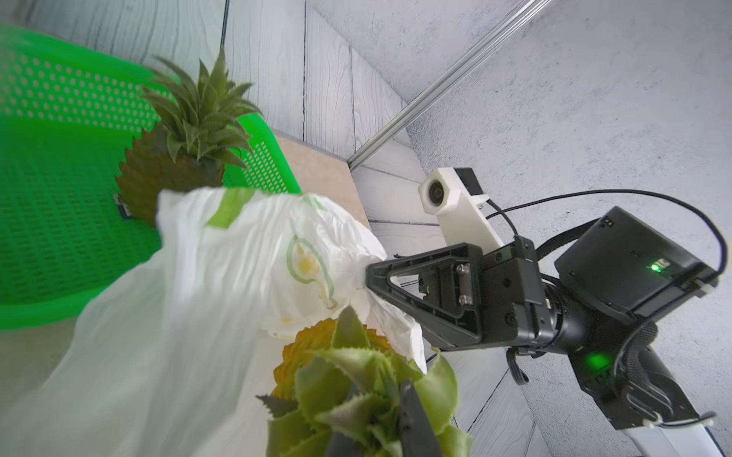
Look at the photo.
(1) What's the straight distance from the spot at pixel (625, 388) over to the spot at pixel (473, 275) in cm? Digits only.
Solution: 16.3
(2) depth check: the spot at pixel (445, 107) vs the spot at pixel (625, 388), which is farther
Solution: spot at pixel (445, 107)
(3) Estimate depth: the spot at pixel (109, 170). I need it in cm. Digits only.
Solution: 32.5
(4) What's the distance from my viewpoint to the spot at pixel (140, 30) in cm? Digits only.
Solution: 38.5
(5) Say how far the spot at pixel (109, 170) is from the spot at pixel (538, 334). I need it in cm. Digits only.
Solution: 48.6
